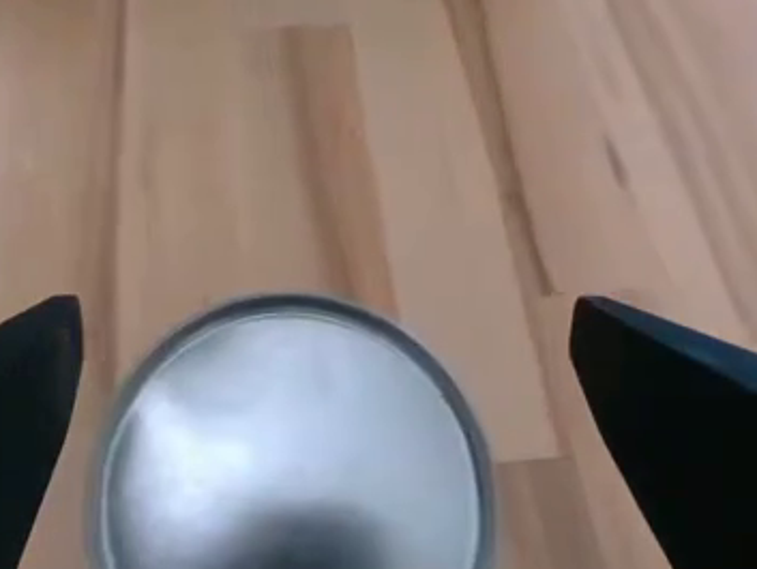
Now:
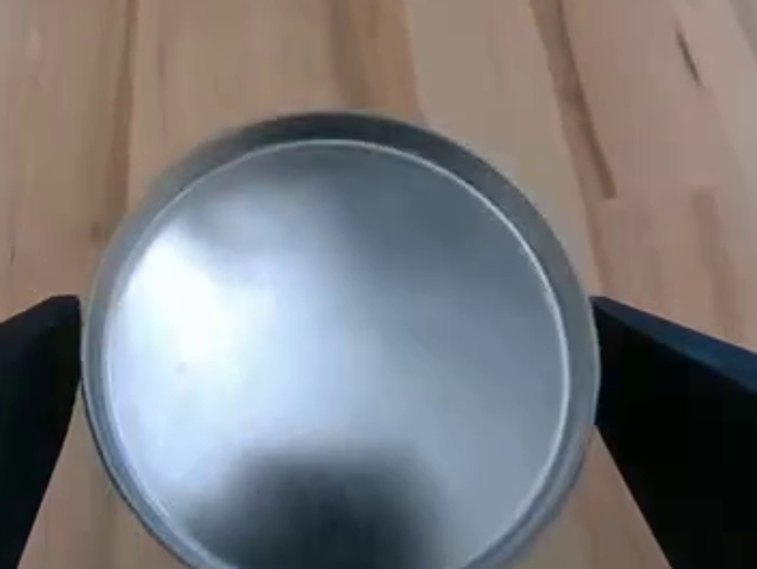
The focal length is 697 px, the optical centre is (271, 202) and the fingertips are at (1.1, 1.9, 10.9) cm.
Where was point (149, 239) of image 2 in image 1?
[139, 400]
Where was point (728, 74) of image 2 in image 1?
[650, 180]
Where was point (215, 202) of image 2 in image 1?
[192, 368]
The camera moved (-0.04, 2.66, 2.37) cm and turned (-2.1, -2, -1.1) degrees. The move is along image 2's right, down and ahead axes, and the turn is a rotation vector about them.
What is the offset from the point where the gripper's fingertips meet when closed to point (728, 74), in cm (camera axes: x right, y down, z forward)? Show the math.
Same point in image 1: (650, 180)
Lens distortion: small
Without the rotation = (650, 180) rotated by (2.1, 2, 1.1) degrees = (683, 161)
Disparity in y = 161 - 74 = 87 px
Pixels from centre = 161 - 202 = -41 px
Depth = (focal length · move down - pixels from centre · move ahead) / disparity = (697 · 2.66 - (-41) · 2.37) / 87 = (1854.02 - (-97.17)) / 87 = 1951.19 / 87 = 22.4 cm
Right of the camera ≈ 14.9 cm
Down from the camera ≈ -4.2 cm
From the fingertips = (right, down, depth) - fingertips = (14.9, -4.2, 22.4) - (1.1, 1.9, 10.9) = (13.8, -6.1, 11.5) cm
Between the fingers? no
